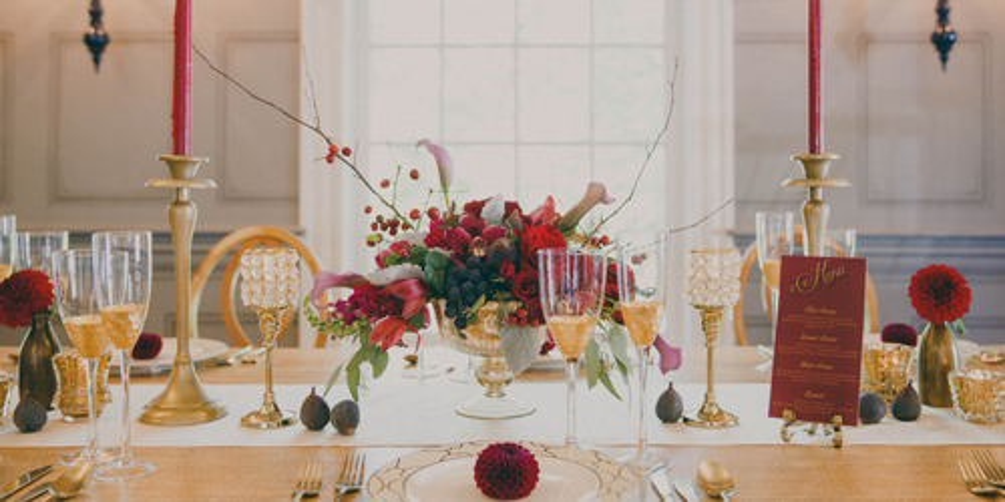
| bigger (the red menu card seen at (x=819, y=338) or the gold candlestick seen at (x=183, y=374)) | the gold candlestick |
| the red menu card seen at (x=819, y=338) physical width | 0.09 m |
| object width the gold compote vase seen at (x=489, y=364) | 0.13 m |
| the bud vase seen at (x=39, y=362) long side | 0.10 m |
